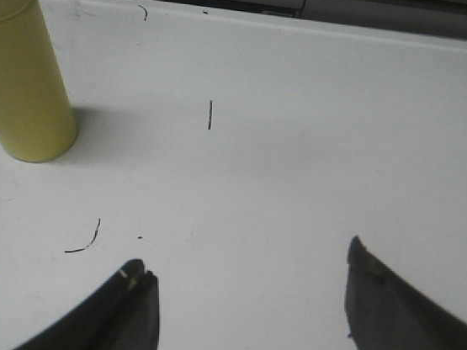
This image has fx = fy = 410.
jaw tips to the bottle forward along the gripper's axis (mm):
196
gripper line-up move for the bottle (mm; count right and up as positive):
[-160, +21]
